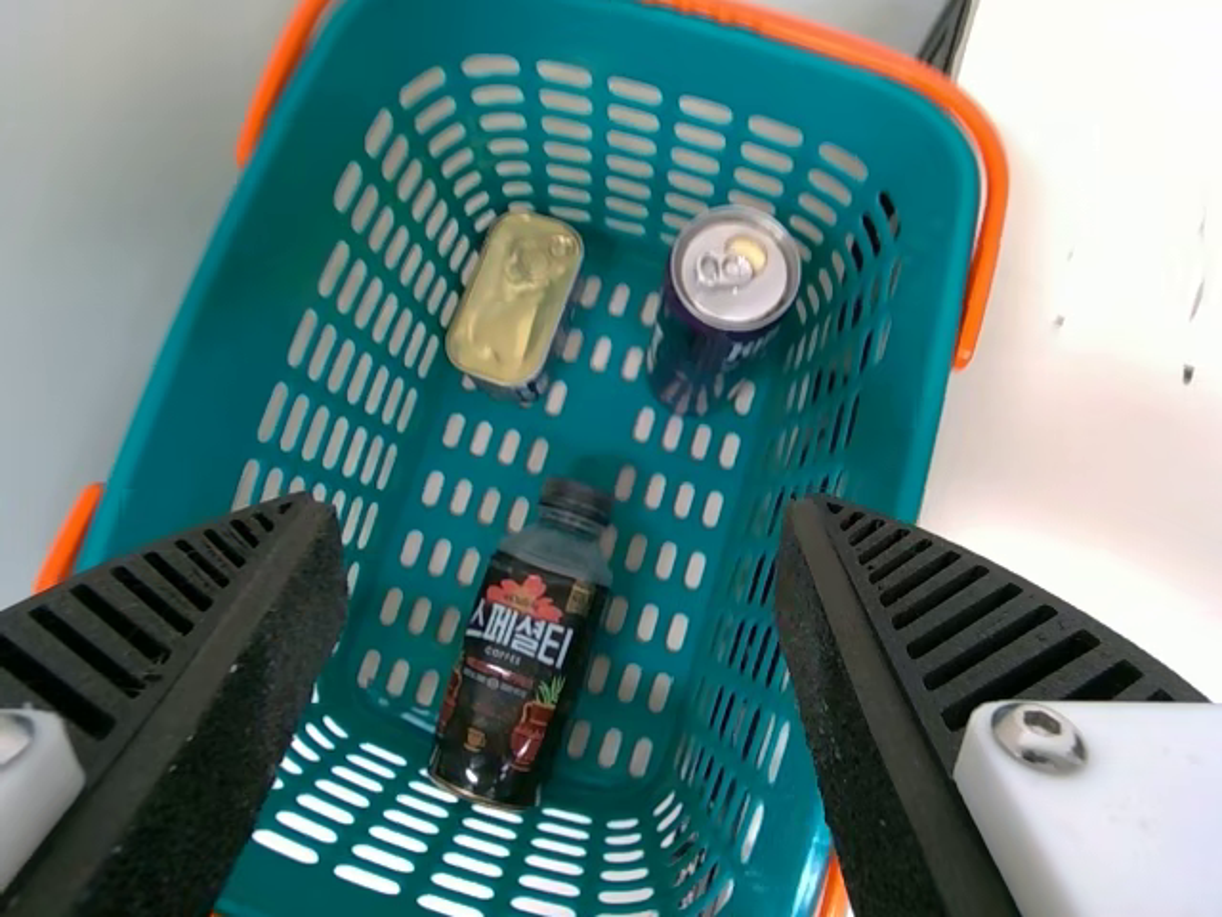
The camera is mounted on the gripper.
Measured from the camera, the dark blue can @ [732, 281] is 12.2 inches away.
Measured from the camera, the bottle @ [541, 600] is 14.5 inches away.
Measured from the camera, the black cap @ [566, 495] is 15.5 inches away.
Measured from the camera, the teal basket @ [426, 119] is 14.1 inches away.
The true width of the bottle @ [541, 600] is 2.5 inches.
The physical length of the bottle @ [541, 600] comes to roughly 6.3 inches.
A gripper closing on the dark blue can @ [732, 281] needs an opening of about 2.0 inches.
